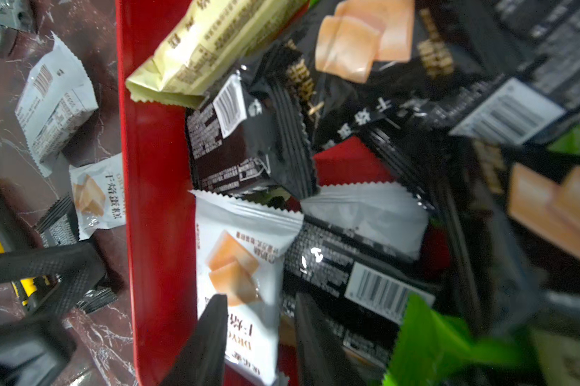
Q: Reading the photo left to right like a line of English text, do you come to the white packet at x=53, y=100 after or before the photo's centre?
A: before
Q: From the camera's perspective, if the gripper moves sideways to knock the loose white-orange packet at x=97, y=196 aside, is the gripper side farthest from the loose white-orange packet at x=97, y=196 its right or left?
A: right
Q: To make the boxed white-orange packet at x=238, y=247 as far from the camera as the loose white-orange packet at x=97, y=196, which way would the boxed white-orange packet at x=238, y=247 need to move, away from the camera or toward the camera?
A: away from the camera
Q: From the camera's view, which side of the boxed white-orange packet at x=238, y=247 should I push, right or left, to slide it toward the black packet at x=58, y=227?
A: right
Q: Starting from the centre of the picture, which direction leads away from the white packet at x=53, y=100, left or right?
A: right
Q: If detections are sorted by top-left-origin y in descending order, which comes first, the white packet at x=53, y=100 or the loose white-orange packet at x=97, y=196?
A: the loose white-orange packet
